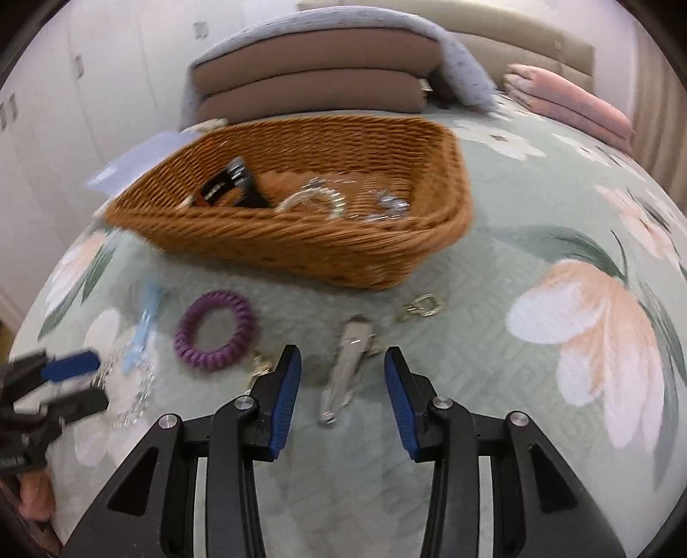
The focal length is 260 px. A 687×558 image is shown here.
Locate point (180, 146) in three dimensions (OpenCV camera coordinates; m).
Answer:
(-0.319, -0.276, 0.394)

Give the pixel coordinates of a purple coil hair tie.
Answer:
(215, 331)

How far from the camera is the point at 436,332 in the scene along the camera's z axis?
13.7 cm

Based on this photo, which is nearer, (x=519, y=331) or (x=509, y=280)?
(x=519, y=331)

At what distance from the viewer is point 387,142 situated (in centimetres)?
22.1

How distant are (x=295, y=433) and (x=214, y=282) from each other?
121 mm

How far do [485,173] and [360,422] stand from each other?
294 mm

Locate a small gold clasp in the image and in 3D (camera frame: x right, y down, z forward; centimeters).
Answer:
[261,365], at (-4.4, 4.3, 13.4)

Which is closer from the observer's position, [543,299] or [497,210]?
[543,299]

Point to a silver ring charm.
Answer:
(423,307)

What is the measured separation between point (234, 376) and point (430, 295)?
12.3 centimetres

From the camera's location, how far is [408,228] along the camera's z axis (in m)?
0.101

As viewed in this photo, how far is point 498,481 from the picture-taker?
5.2 cm

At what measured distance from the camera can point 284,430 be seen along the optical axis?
0.077m

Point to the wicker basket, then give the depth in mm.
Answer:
[300,245], 114 mm

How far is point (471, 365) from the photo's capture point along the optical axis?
12.1cm

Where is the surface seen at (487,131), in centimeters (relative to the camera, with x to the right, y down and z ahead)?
(28.3, -30.1, 39.0)

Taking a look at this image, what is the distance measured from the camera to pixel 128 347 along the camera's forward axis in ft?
0.475

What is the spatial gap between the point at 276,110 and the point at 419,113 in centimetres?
33.8

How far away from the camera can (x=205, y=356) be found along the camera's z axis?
0.429 ft

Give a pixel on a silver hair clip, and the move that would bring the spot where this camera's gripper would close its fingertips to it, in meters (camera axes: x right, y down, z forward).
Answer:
(348,370), offset (0.002, 0.005, -0.004)

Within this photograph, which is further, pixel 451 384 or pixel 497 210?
pixel 497 210
